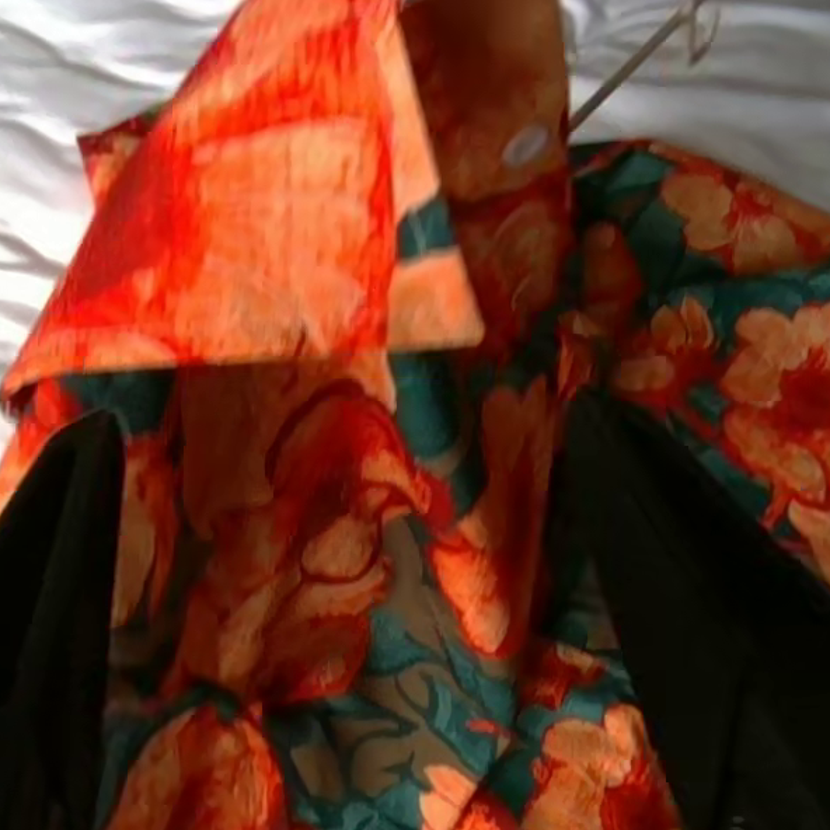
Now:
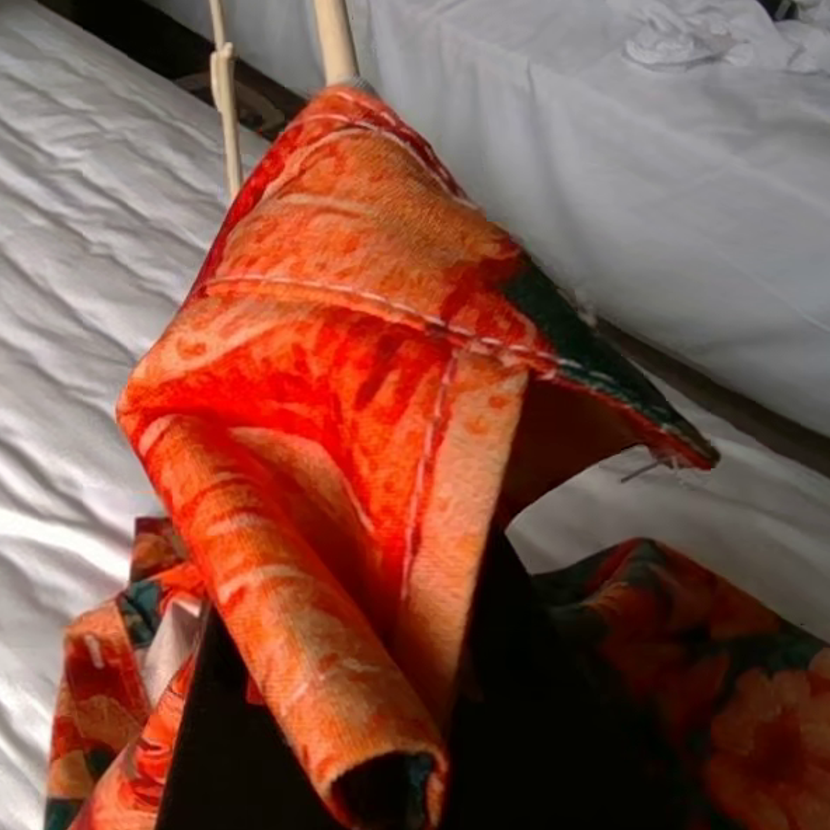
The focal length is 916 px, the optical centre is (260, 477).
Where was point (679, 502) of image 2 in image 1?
[711, 101]
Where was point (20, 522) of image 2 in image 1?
out of view
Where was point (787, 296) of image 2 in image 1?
out of view
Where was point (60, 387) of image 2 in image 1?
out of view
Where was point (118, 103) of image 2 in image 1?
out of view
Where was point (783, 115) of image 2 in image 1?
out of view
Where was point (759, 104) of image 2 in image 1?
out of view
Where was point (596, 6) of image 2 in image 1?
out of view
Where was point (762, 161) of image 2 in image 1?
out of view
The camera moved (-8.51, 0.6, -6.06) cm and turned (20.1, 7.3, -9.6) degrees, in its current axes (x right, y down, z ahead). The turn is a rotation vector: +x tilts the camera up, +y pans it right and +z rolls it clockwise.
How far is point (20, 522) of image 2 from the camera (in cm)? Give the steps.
Match in image 1: out of view, so can't triangulate
Estimated depth ≈ 59.0 cm
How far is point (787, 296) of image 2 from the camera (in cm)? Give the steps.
Match in image 1: out of view, so can't triangulate
Estimated depth ≈ 108.8 cm
